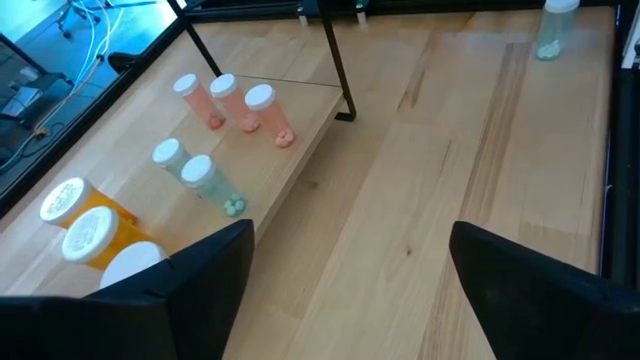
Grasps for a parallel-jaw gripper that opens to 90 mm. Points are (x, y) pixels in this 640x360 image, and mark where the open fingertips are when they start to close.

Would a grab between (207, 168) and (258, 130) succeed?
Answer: No

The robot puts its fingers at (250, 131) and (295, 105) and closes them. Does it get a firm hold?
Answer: Yes

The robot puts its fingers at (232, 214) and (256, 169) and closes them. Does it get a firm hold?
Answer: No

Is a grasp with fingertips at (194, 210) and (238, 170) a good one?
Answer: Yes

